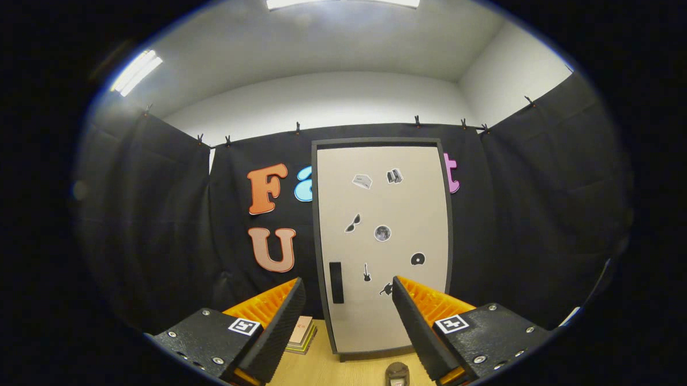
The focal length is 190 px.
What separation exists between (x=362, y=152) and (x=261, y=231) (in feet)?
2.165

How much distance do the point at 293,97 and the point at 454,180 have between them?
1.283 m

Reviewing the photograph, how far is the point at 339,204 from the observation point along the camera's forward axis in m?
0.335

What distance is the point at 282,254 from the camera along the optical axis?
748mm

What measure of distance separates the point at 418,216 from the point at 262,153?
81.5 centimetres

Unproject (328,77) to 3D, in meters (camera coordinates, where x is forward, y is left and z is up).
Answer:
(1.312, 0.140, 1.130)

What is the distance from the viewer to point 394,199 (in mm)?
335

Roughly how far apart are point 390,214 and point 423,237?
0.267 feet

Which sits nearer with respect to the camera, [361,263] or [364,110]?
[361,263]

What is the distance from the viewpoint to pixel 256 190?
829mm

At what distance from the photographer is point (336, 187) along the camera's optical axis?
1.117 ft

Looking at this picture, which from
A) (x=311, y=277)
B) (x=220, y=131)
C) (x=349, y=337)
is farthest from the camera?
(x=220, y=131)

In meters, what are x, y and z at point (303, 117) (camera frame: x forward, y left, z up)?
(1.202, 0.281, 0.600)

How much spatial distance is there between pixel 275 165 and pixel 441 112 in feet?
4.180

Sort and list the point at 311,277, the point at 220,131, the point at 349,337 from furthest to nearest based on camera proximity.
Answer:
the point at 220,131 → the point at 311,277 → the point at 349,337

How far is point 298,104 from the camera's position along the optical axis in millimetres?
1231

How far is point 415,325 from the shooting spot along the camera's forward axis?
7.0cm

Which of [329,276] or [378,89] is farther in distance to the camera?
[378,89]

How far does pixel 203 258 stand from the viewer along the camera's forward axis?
0.755 m

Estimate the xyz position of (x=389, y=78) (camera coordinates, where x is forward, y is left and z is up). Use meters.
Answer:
(1.300, -0.376, 1.127)

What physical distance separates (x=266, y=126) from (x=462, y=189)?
1.307 meters

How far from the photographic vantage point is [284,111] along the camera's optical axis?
1219 millimetres

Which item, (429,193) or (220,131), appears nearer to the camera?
(429,193)
